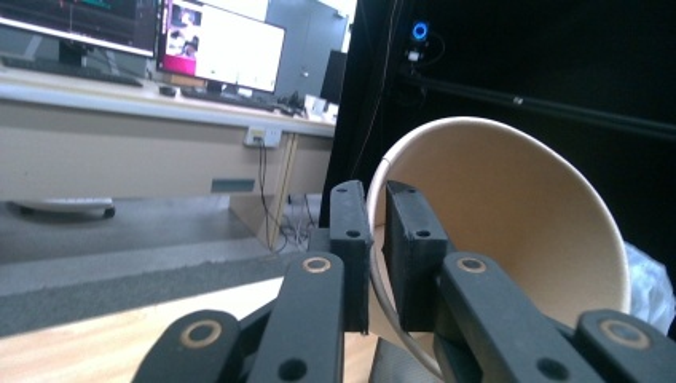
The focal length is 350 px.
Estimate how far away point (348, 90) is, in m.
1.479
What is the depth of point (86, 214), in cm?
179.7
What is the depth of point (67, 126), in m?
1.183
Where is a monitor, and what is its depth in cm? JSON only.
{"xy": [219, 47], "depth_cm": 171.0}
